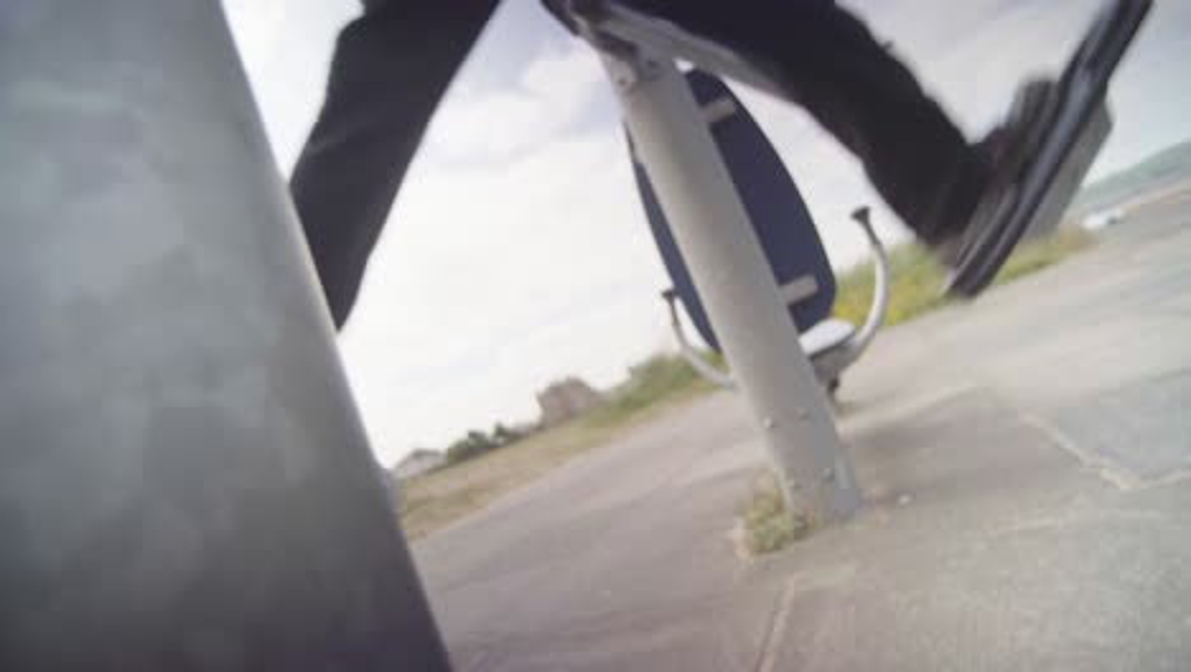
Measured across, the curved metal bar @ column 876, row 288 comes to 0.04 metres.
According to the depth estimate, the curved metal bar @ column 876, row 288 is 2.14 metres from the camera.
